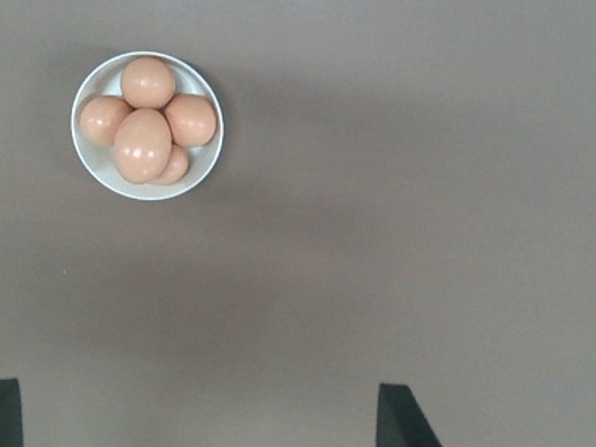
jaw tip to the egg at (141, 150) distance ... 30.1 centimetres
